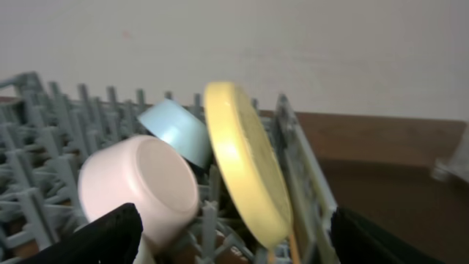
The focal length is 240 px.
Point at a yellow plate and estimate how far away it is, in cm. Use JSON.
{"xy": [253, 177], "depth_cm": 18.1}
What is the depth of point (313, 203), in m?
0.248
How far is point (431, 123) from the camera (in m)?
0.665
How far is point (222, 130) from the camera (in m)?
0.189
